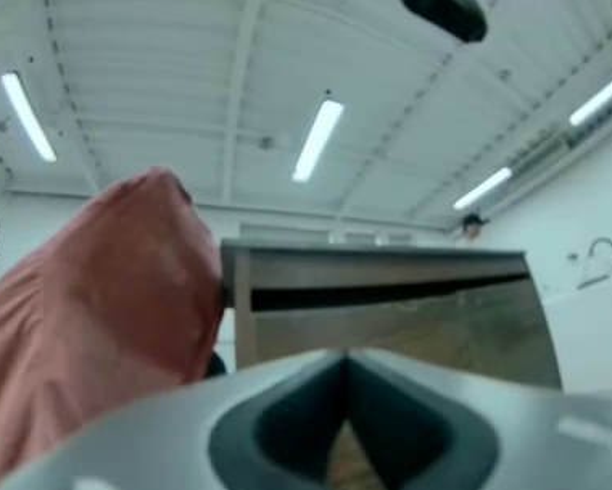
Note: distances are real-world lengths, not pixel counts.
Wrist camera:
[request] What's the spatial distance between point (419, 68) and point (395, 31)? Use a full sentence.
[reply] The distance separating point (419, 68) and point (395, 31) is roughly 49.6 centimeters.
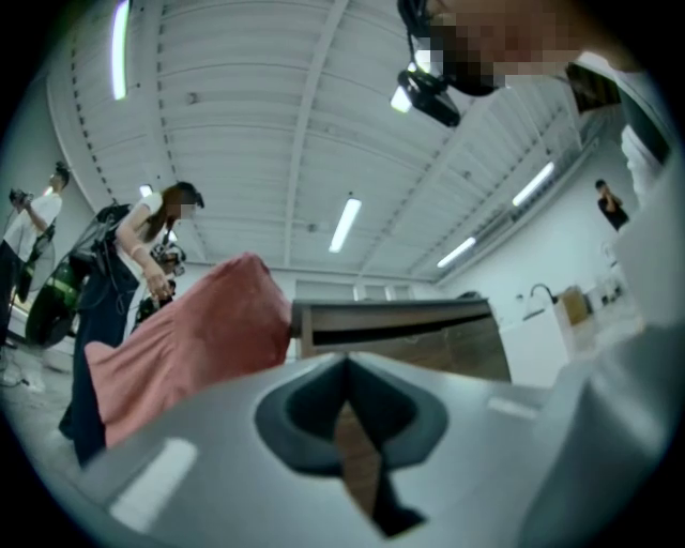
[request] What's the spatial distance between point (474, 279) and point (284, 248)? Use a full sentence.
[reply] The distance separating point (474, 279) and point (284, 248) is roughly 527.8 centimeters.
